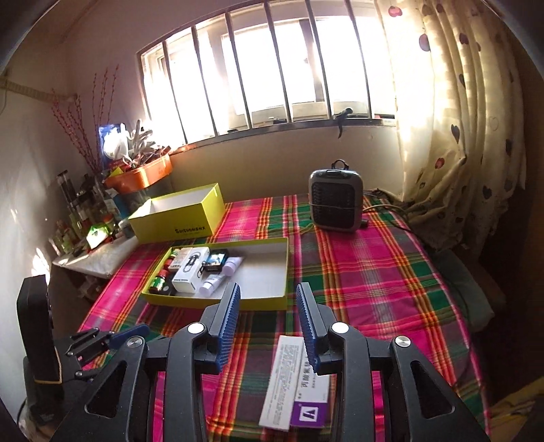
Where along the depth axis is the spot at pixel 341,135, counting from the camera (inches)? 24.1 in
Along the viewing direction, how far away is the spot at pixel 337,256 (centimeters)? 38.4 cm
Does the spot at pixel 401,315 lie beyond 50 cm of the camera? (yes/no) No
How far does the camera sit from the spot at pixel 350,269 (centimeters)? 35.3 cm
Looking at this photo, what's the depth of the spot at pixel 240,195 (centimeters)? 79.8 cm
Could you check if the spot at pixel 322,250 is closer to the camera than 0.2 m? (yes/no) No
